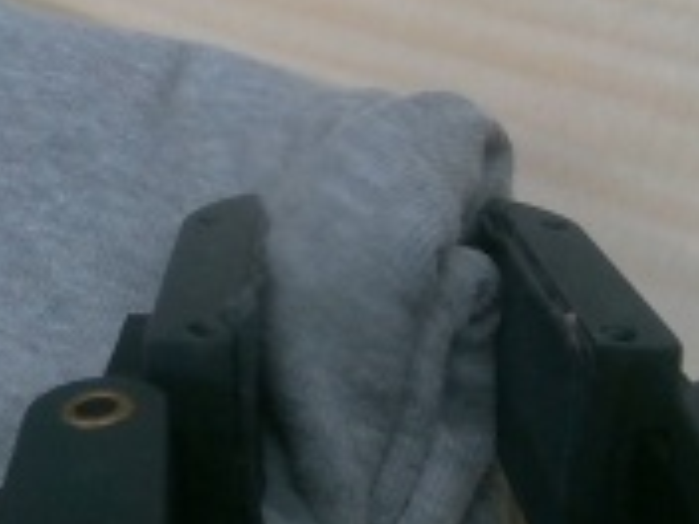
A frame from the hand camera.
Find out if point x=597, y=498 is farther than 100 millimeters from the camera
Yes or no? no
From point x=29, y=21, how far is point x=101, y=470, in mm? 108 millimeters
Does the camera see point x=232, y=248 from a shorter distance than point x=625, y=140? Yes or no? yes
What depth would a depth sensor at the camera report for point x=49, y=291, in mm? 105 millimeters
